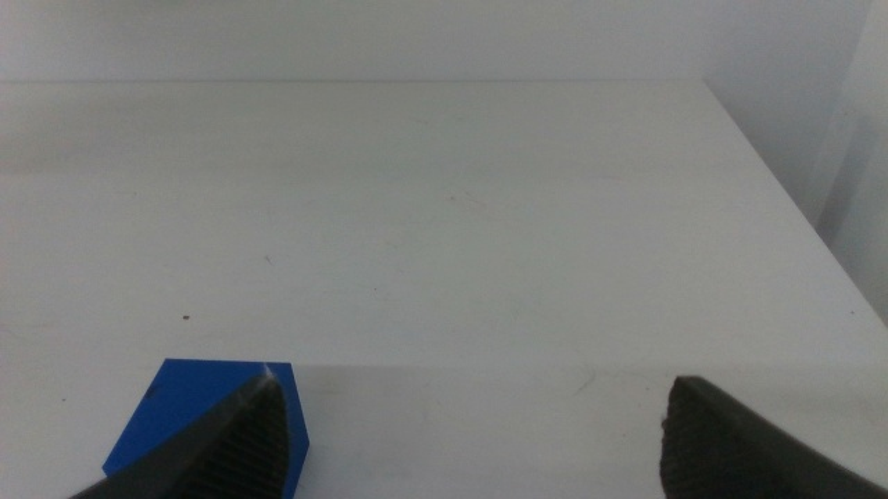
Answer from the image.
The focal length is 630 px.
Along where the gripper points, the separation between its tips and the blue cube near (183, 394) is 0.107 metres.
With the gripper as reference, the blue cube near (183, 394) sits to the left.
